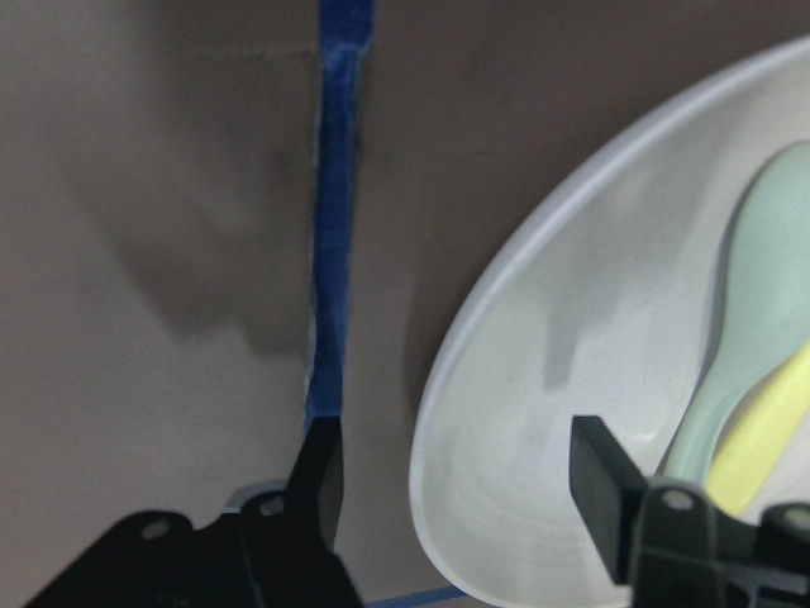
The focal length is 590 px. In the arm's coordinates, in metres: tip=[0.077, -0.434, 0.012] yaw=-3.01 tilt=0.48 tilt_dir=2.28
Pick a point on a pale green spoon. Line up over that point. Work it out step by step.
Pale green spoon: at (766, 316)
Spot straight below the gripper: (452, 433)
Offset right in the picture ≈ 0.089 m
Offset up in the picture ≈ 0.024 m
Picture right, in the arm's axes = (cos(yaw), sin(yaw)) = (cos(-3.01), sin(-3.01)) = (-0.991, -0.131)
Picture up, in the arm's axes = (-sin(yaw), cos(yaw)) = (0.131, -0.991)
Move = offset right × picture right + offset up × picture up = 0.089 × (-0.991, -0.131) + 0.024 × (0.131, -0.991) = (-0.085, -0.035) m
Goal = tip + move = (0.077, -0.434) + (-0.085, -0.035) = (-0.008, -0.469) m
Length of the move = √((-0.085)² + (-0.035)²) = 0.092 m
Lined up to begin with (within 0.02 m)? 0.092 ≥ 0.02, so no
